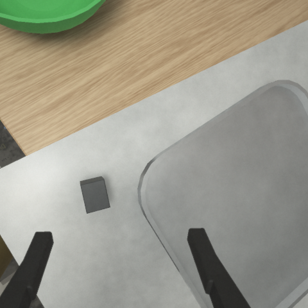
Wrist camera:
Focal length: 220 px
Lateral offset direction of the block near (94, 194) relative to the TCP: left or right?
left
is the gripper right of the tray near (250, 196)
no
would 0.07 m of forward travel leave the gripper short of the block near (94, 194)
yes
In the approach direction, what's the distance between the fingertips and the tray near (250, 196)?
~148 mm
